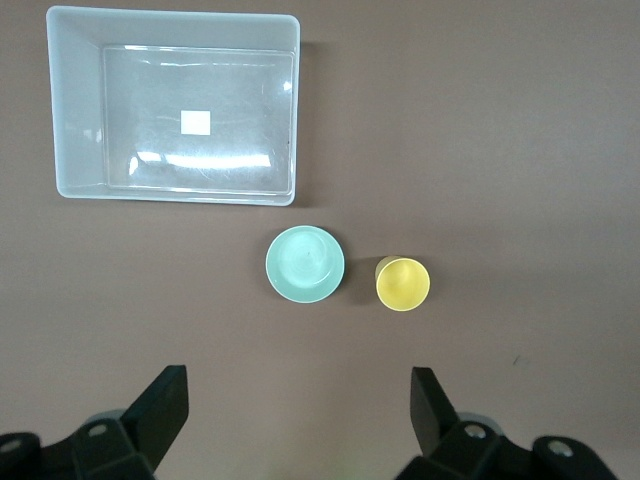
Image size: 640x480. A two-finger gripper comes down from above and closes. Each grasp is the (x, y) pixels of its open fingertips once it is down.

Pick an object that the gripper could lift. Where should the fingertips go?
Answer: [[316, 273], [326, 303]]

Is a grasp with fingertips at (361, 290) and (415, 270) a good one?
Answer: No

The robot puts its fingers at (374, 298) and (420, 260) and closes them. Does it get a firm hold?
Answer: Yes

